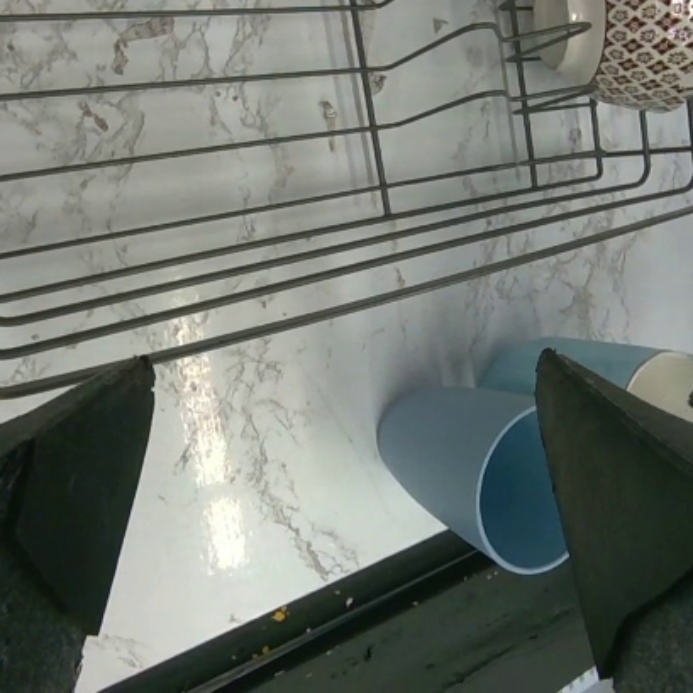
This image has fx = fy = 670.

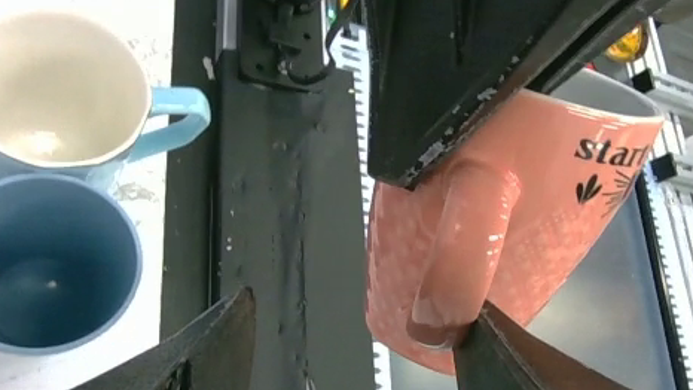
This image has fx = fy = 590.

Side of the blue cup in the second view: left.
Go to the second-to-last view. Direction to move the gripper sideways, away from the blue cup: left.
